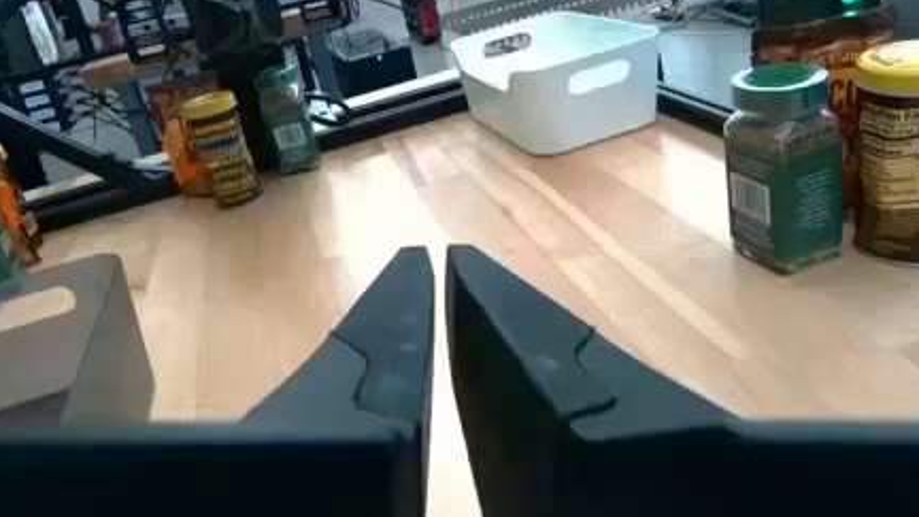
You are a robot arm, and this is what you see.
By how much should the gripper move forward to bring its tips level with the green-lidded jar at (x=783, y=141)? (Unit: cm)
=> About 23.6 centimetres, forward only.
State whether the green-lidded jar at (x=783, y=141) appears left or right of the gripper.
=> Hmm, right.
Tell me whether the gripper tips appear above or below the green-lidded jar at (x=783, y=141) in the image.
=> The gripper tips appear below the green-lidded jar at (x=783, y=141) in the image.
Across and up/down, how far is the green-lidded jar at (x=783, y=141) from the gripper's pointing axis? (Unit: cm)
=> Shift 20.4 centimetres right and 5.8 centimetres down.
